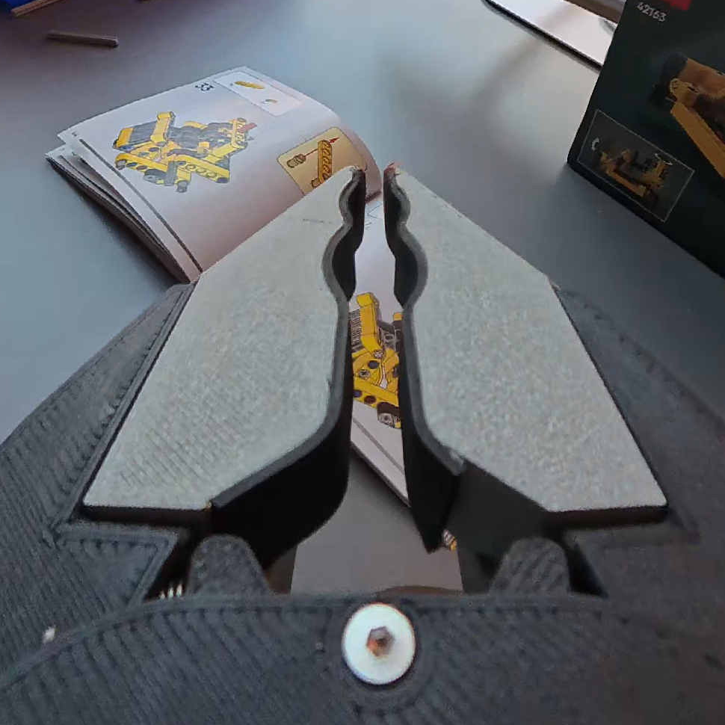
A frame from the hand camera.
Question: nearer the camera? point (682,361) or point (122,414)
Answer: Point (122,414).

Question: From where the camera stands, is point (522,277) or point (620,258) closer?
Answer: Point (522,277).

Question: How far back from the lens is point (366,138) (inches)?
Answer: Approx. 11.7 inches.

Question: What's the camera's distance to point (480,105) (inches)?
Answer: Approx. 12.5 inches.

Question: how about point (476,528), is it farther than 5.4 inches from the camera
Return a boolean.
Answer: False

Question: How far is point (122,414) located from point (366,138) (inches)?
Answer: Approx. 9.9 inches.

